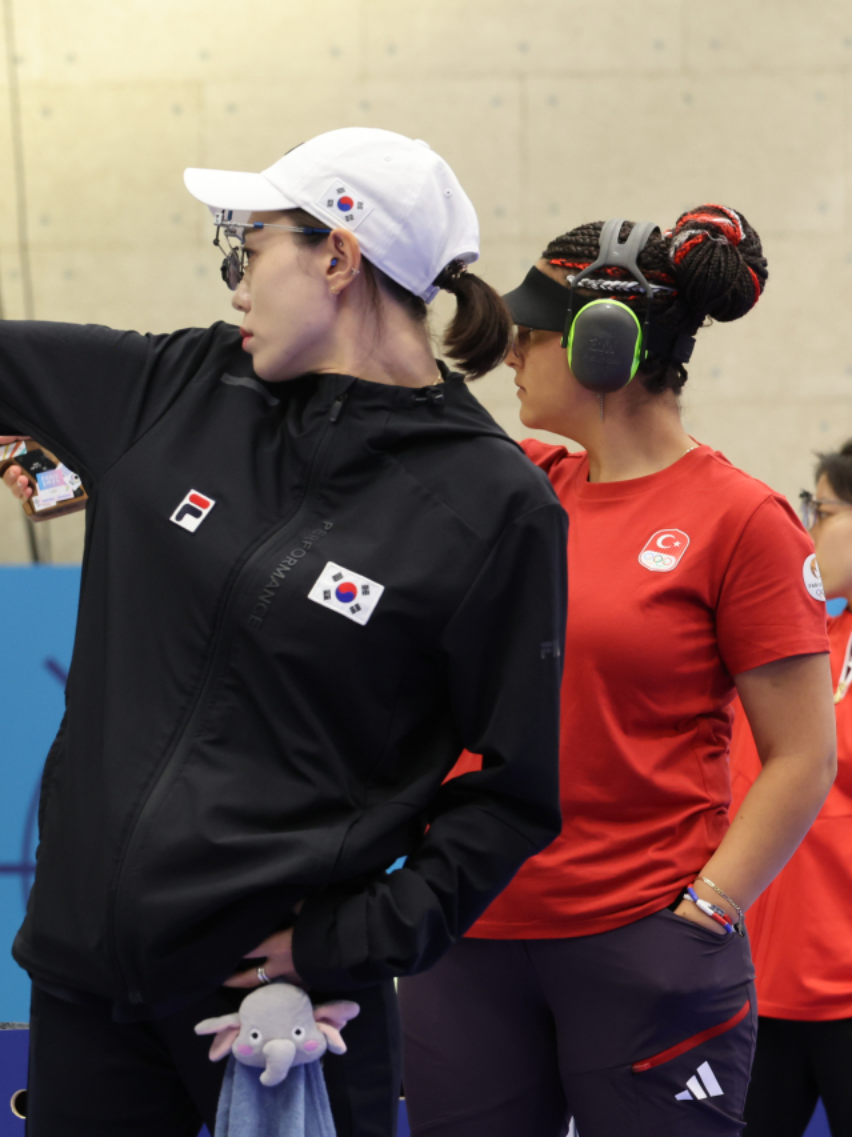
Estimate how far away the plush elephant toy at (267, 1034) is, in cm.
710.7
